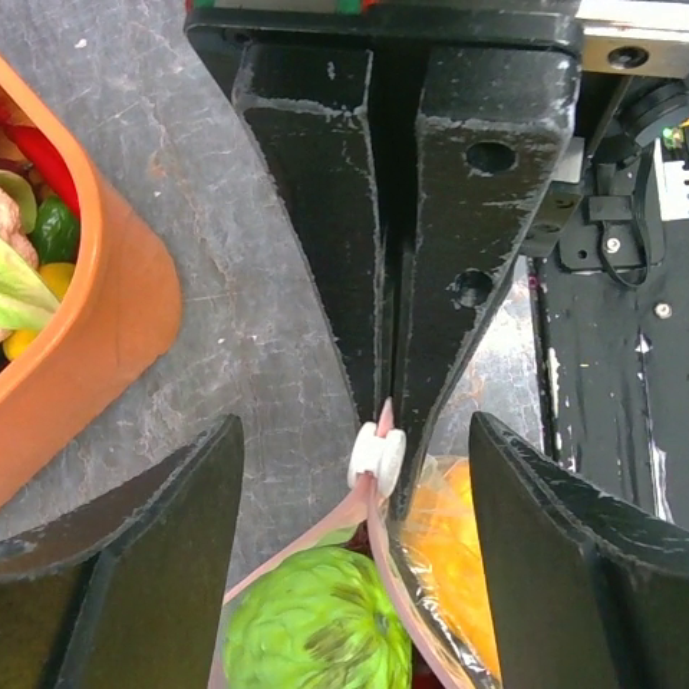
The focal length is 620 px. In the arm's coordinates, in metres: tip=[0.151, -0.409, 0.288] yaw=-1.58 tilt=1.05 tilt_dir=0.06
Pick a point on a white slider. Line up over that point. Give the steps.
White slider: at (376, 457)
Where the gripper would land: (353, 423)
Error right in the image ≈ 0.007 m
Error up in the image ≈ -0.008 m
Image right, in the arm's axes = (cos(yaw), sin(yaw)) = (cos(-1.58), sin(-1.58)) = (-0.009, -1.000)
Image up, in the arm's axes = (-sin(yaw), cos(yaw)) = (1.000, -0.009)
Move = error right × image right + error up × image up = 0.007 × (-0.009, -1.000) + (-0.008) × (1.000, -0.009) = (-0.008, -0.007) m
Goal = tip + move = (0.151, -0.409) + (-0.008, -0.007) = (0.143, -0.416) m
Length of the move = √((-0.008)² + (-0.007)²) = 0.011 m
Lined up before moving (within 0.02 m)? 0.011 < 0.02, so yes
